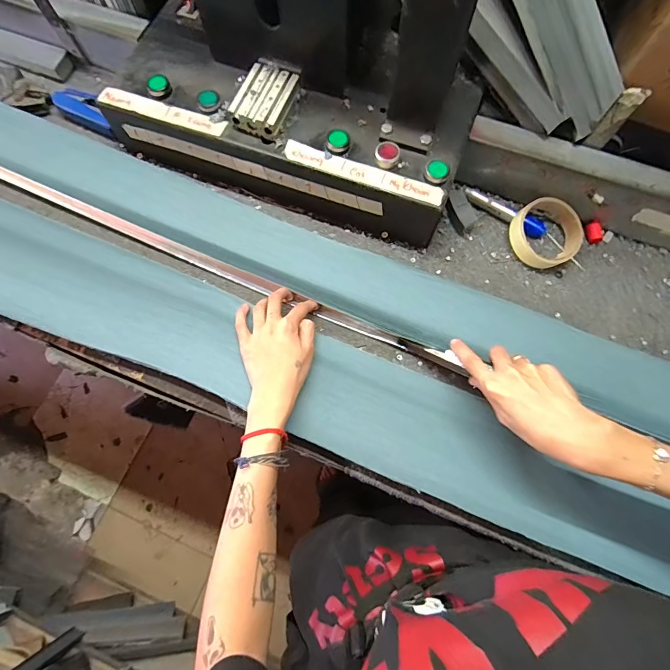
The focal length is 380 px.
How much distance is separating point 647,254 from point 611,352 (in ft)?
0.611

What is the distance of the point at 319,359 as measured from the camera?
1.438 ft

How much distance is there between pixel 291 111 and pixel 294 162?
74 mm

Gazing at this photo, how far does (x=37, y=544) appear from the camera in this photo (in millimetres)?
1110

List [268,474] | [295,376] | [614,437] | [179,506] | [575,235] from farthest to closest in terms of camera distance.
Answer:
1. [179,506]
2. [575,235]
3. [295,376]
4. [268,474]
5. [614,437]

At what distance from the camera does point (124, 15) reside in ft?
1.753

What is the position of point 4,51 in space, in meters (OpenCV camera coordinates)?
(-0.539, -0.462, 0.621)

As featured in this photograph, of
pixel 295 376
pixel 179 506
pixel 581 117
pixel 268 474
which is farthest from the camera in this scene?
pixel 179 506

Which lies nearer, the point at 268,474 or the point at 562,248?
the point at 268,474

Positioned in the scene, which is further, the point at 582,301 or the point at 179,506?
the point at 179,506

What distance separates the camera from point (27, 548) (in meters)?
1.104

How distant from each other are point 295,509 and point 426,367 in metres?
1.023

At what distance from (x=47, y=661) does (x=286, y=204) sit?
3.142 ft

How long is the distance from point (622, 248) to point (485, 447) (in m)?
0.345

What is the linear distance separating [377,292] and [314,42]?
0.305 m

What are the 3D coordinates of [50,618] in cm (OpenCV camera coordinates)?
(-77.3, 77.0, 103.7)

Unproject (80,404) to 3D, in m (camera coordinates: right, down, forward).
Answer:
(-0.990, 0.271, 1.481)

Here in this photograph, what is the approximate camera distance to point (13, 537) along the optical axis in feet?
3.621

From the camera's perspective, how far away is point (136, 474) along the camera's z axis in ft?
4.501

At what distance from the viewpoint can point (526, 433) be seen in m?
0.334

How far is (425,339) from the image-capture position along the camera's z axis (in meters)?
0.453

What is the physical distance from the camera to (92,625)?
1050 mm

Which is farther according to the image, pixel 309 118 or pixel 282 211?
pixel 282 211
